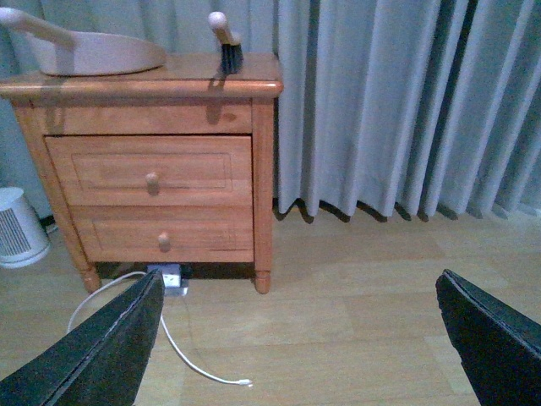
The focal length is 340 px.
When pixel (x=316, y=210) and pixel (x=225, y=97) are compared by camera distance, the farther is pixel (x=316, y=210).
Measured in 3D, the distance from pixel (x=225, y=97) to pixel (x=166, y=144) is 14.2 centimeters.
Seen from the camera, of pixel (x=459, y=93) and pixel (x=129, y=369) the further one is pixel (x=459, y=93).
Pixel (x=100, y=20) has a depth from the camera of 79.1 centimeters.
